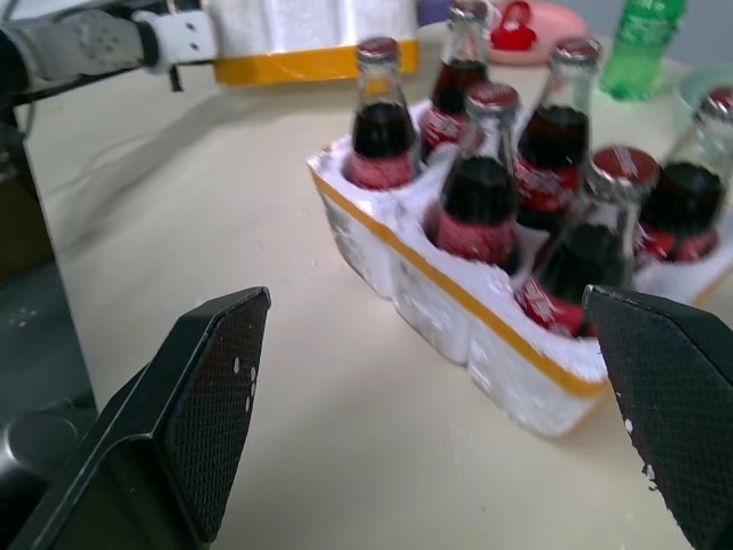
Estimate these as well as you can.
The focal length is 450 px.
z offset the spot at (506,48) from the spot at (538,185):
33 cm
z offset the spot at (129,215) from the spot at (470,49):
15 cm
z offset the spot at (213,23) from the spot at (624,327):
41 cm
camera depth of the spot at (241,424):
8 cm
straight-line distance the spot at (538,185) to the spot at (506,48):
43 cm
